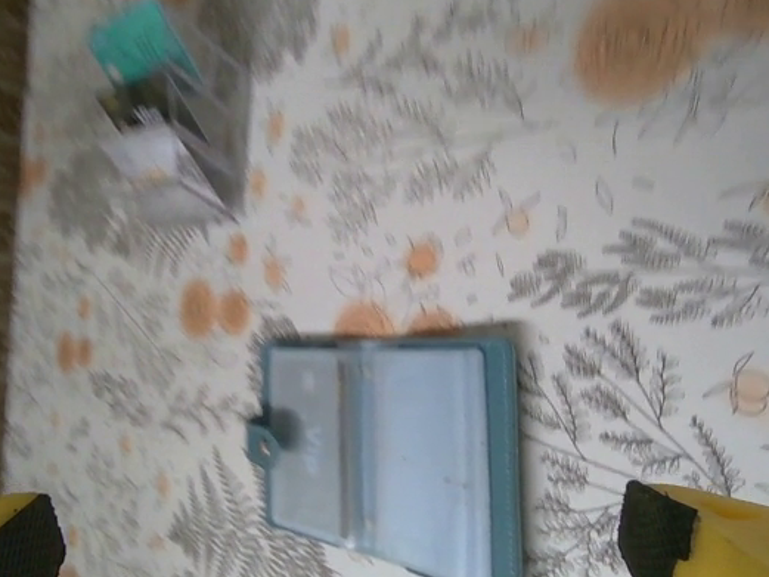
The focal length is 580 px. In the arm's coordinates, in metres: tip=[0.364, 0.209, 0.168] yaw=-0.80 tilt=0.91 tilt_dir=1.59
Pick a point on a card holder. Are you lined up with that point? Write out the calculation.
Card holder: at (383, 443)
Where the gripper would land, going straight down: (635, 431)
Offset right in the image ~ -0.106 m
Offset up in the image ~ -0.010 m
Image right, in the arm's axes = (cos(yaw), sin(yaw)) = (cos(-0.80), sin(-0.80)) = (0.697, -0.717)
Image up, in the arm's axes = (-sin(yaw), cos(yaw)) = (0.717, 0.697)
Move = offset right * image right + offset up * image up = -0.106 * (0.697, -0.717) + (-0.010) * (0.717, 0.697) = (-0.081, 0.069) m
Target = tip + move = (0.364, 0.209) + (-0.081, 0.069) = (0.283, 0.278) m
Distance to move = sqrt((-0.081)**2 + 0.069**2) = 0.106 m
Lined up (within 0.02 m)? 0.106 >= 0.02, so no
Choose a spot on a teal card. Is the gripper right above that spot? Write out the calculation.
Teal card: at (138, 42)
Where the gripper would land, going straight down: (635, 431)
Offset right in the image ~ -0.238 m
Offset up in the image ~ 0.223 m
Image right, in the arm's axes = (cos(yaw), sin(yaw)) = (cos(-0.80), sin(-0.80)) = (0.697, -0.717)
Image up, in the arm's axes = (-sin(yaw), cos(yaw)) = (0.717, 0.697)
Move = offset right * image right + offset up * image up = -0.238 * (0.697, -0.717) + 0.223 * (0.717, 0.697) = (-0.006, 0.326) m
Target = tip + move = (0.364, 0.209) + (-0.006, 0.326) = (0.358, 0.535) m
Distance to move = sqrt((-0.006)**2 + 0.326**2) = 0.326 m
Lined up (within 0.02 m)? 0.326 >= 0.02, so no
